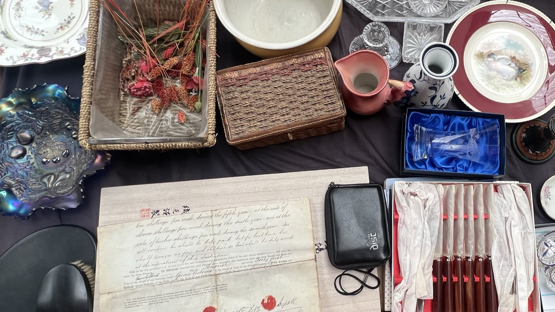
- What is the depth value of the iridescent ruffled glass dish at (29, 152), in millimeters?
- Roughly 837 mm.
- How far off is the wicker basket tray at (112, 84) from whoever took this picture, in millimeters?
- That's 866 mm.
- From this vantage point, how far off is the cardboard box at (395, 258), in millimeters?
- 791 mm.
